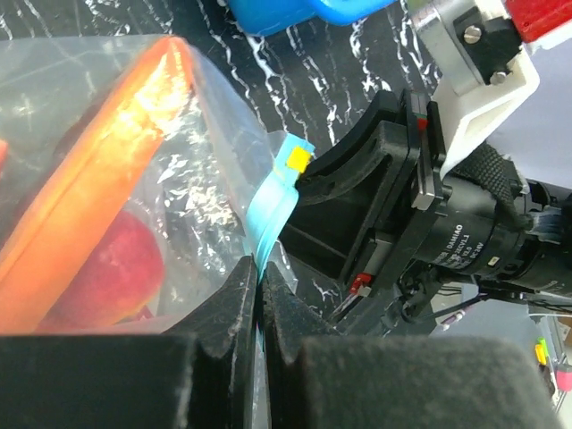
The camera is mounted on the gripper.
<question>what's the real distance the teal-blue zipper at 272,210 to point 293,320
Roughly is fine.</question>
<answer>6 cm</answer>
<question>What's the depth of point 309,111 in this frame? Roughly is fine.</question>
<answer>44 cm</answer>
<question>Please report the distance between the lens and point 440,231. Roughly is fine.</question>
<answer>19 cm</answer>
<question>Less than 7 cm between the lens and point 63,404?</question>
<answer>yes</answer>
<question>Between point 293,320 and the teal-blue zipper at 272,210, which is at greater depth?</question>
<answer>the teal-blue zipper at 272,210</answer>
